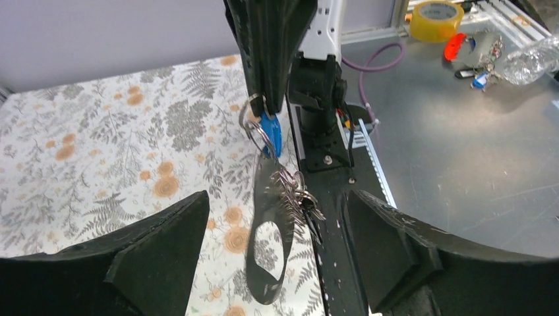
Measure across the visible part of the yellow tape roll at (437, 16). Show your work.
True size ~ 10.1 cm
Edges: (413, 16), (458, 26)
Size in the image = sqrt((458 - 413)**2 + (26 - 16)**2) = 46 px
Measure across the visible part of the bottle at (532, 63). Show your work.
True size ~ 6.0 cm
Edges: (525, 47), (539, 77)
Size in the image = sqrt((539 - 525)**2 + (77 - 47)**2) = 33 px
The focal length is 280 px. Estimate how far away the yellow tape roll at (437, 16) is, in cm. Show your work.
Depth = focal length * true size / size in the image = 280 * 10.1 / 46 = 61.5 cm
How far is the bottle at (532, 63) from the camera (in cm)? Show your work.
Depth = focal length * true size / size in the image = 280 * 6.0 / 33 = 50.9 cm
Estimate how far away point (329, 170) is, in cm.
47.4
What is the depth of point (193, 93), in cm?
64.3
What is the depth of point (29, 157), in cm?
58.6
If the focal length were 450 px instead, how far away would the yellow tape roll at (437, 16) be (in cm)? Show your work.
Depth = focal length * true size / size in the image = 450 * 10.1 / 46 = 98.8 cm
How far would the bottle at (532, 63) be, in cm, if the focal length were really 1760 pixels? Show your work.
Depth = focal length * true size / size in the image = 1760 * 6.0 / 33 = 320.0 cm
